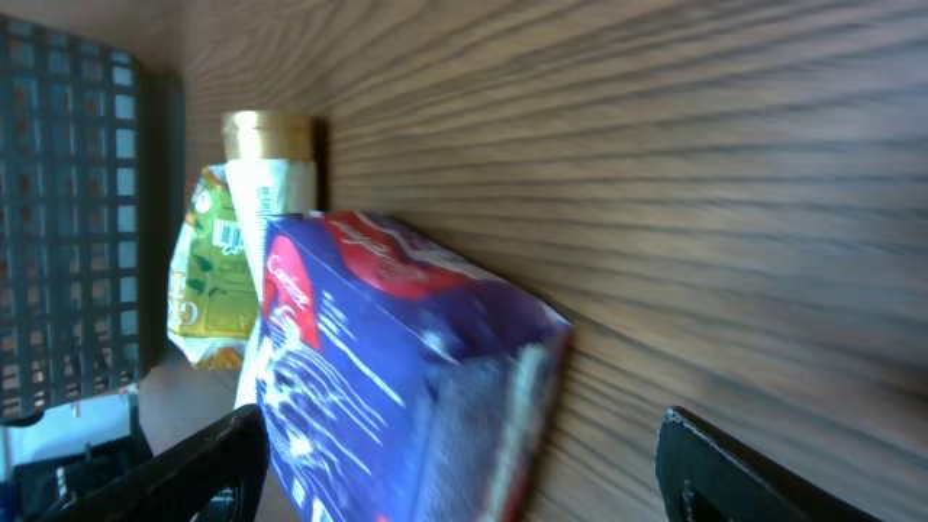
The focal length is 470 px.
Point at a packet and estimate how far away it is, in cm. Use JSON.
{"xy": [210, 289], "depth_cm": 30.8}
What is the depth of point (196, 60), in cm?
44.1
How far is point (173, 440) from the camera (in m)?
0.577
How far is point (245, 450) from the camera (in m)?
0.086
